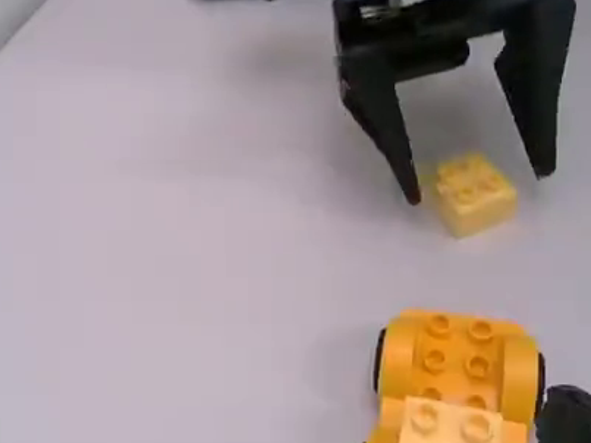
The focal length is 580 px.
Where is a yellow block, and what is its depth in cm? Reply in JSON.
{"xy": [474, 198], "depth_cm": 27.6}
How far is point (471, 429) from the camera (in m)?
0.185
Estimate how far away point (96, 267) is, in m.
0.322
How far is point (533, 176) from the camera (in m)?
0.304
